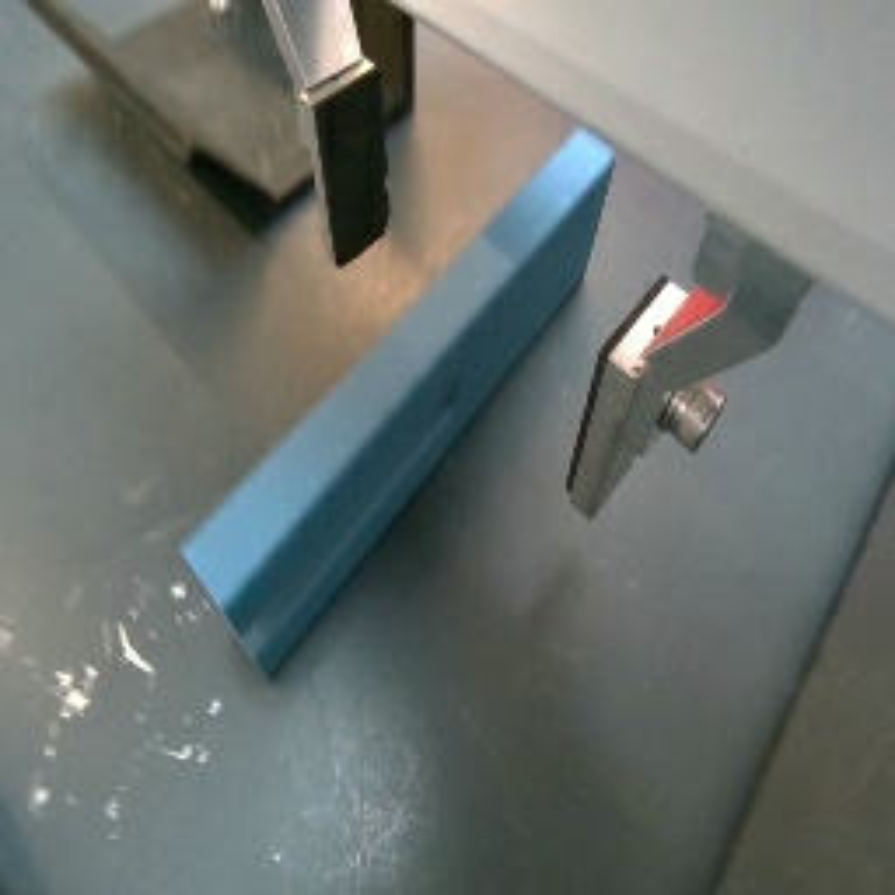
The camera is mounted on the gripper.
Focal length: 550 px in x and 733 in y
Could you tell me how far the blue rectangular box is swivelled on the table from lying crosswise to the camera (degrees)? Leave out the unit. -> 49
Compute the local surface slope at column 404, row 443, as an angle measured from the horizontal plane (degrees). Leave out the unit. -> 89
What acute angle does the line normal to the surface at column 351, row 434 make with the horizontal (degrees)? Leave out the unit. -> 89
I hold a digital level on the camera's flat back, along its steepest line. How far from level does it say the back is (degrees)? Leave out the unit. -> 33
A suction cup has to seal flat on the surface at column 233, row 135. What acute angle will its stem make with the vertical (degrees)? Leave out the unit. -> 1
